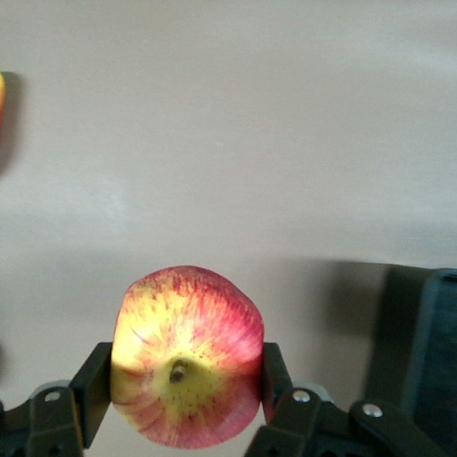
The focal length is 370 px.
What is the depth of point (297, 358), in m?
0.361
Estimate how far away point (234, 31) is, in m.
0.357
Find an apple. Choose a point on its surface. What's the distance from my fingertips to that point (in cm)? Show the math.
Where the fingertips would meet: at (186, 372), depth ≈ 16.4 cm
Apple: at (186, 355), depth ≈ 13.6 cm
Ahead = object depth - fingertip depth = 13.6 - 16.4 = -2.8 cm
Right of the fingertips ≈ 0.2 cm
Down from the fingertips ≈ -1.7 cm
Straight-line distance = √(ahead² + right² + down²) = √((-2.8)² + 0.2² + (-1.7)²) = 3.3 cm
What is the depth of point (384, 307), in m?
0.345
